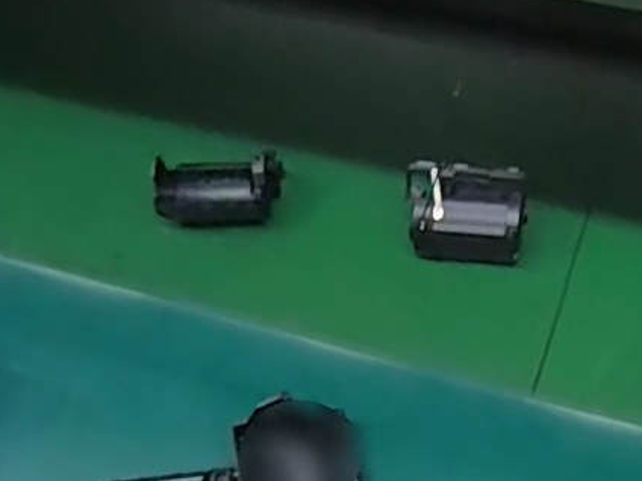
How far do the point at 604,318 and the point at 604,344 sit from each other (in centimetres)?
1.7

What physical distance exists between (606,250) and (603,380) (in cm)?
8.9

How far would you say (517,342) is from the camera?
46.4 centimetres

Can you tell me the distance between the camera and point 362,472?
0.42 m

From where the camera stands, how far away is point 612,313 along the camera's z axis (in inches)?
18.53

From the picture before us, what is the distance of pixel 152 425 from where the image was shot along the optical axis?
483 mm

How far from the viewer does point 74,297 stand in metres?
0.49

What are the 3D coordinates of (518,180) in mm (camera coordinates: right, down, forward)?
(118, -35, 499)

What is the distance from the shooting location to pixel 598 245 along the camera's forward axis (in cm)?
49.9

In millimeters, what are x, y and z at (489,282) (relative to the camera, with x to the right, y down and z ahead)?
(101, 25, 500)

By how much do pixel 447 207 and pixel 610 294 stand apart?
107mm

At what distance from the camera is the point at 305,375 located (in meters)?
0.46

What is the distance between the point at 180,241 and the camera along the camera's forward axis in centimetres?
56.0

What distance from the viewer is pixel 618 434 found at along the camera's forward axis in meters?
0.39

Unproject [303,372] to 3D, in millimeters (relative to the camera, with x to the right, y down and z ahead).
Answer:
(-5, 70, 463)

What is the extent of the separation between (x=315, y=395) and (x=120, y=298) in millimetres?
116
